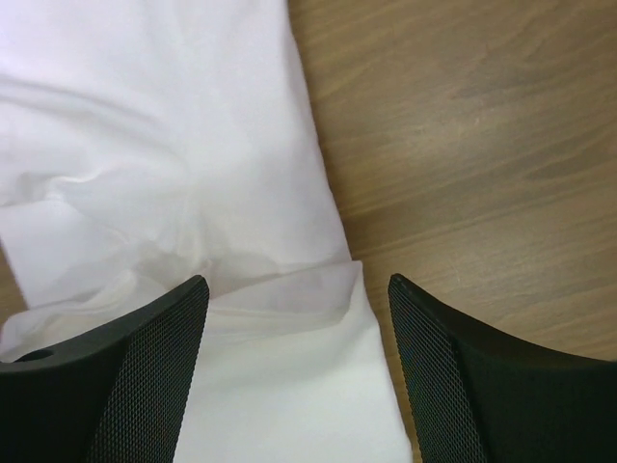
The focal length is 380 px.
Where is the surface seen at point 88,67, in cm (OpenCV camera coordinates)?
(-14.2, -10.6, 23.7)

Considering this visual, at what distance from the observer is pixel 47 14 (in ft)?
0.768

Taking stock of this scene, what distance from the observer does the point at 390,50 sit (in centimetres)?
21.4

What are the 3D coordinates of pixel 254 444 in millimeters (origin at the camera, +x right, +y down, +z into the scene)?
(-38, 141, 251)

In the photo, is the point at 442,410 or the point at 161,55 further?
the point at 161,55

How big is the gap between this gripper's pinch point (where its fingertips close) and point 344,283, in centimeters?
7.9

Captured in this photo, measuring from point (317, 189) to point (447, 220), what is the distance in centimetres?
8.1

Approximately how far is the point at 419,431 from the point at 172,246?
19.1cm

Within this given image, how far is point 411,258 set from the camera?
9.32 inches

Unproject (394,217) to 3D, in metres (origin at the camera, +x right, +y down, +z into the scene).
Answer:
(0.051, -0.010, 0.233)

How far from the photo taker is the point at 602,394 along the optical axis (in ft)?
0.146

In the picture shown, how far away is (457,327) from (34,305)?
1.009 ft

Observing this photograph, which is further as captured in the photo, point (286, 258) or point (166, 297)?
point (286, 258)

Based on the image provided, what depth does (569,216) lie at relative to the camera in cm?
22.0

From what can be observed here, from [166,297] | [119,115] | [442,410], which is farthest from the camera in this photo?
[119,115]

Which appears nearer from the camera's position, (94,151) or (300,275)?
(300,275)

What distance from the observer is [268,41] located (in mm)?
213

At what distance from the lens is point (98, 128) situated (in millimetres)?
244

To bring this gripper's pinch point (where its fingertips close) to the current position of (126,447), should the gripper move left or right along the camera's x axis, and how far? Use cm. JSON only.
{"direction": "left", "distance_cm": 3.6}

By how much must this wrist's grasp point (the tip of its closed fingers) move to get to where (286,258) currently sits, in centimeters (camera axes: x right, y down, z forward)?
(-0.9, -0.4, 8.1)

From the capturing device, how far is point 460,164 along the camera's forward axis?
222 millimetres

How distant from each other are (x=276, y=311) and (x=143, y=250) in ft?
0.335

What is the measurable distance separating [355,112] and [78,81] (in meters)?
0.178

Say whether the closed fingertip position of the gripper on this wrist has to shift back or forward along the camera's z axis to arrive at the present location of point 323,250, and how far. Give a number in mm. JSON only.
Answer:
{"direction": "forward", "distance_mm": 77}

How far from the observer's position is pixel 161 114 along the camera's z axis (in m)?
0.237

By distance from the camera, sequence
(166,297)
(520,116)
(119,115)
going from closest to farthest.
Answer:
(166,297) < (520,116) < (119,115)

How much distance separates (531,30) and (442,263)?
139mm
